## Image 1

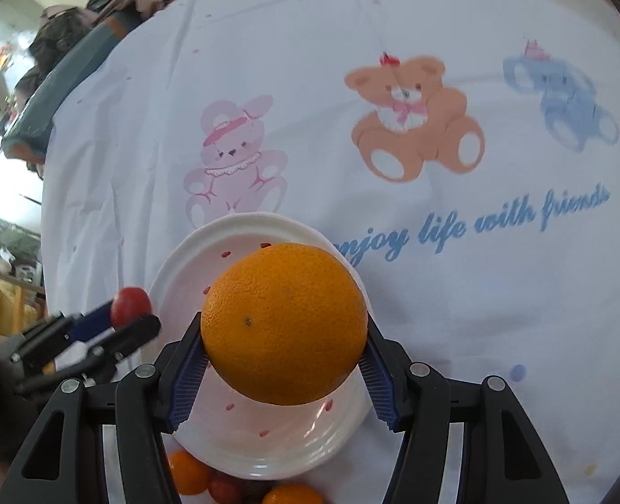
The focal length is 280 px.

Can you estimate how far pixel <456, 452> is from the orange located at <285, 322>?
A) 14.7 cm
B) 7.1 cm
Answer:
A) 14.7 cm
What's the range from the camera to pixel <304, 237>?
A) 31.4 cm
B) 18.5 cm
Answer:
B) 18.5 cm
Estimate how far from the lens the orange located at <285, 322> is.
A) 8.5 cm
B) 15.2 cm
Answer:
A) 8.5 cm
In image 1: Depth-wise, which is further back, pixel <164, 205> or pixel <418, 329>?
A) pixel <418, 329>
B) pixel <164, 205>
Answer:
B) pixel <164, 205>
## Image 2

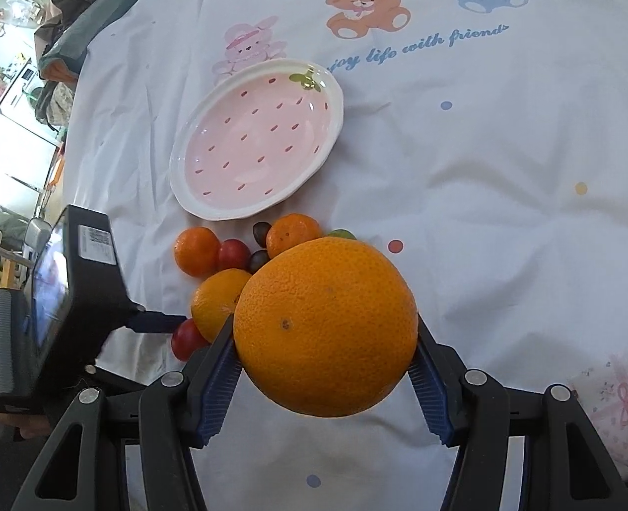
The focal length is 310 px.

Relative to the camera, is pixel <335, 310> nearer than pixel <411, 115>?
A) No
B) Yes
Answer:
B) Yes
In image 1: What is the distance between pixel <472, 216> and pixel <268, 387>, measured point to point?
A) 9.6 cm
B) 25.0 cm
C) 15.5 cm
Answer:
C) 15.5 cm
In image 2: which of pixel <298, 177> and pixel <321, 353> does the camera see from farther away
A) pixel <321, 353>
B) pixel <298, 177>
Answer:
B) pixel <298, 177>
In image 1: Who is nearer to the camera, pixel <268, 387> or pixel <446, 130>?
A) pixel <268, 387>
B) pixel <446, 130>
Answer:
A) pixel <268, 387>
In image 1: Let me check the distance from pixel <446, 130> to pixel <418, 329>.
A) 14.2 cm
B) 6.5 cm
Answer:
A) 14.2 cm
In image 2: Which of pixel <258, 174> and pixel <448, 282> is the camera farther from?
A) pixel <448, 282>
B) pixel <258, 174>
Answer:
B) pixel <258, 174>
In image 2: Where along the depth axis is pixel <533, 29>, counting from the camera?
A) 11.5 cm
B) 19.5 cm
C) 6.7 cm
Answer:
B) 19.5 cm
